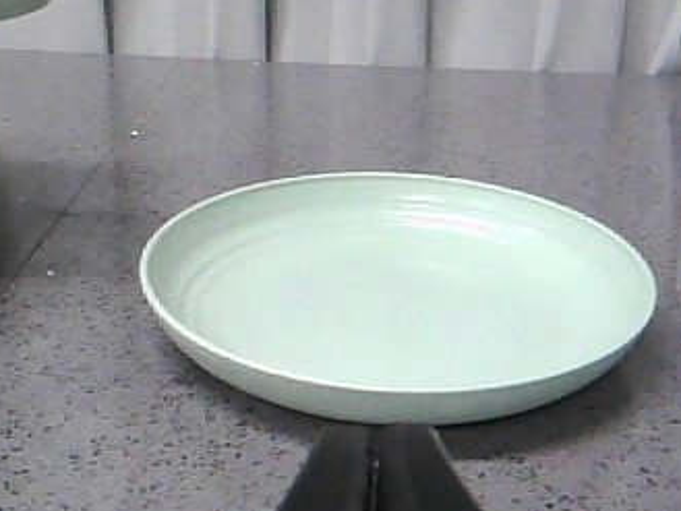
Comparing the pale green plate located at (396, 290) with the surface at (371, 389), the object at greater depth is the pale green plate located at (396, 290).
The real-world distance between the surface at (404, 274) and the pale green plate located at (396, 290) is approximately 0.6 inches.
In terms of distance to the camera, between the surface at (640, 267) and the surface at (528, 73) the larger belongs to the surface at (528, 73).
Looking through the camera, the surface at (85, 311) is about 16.5 inches away.
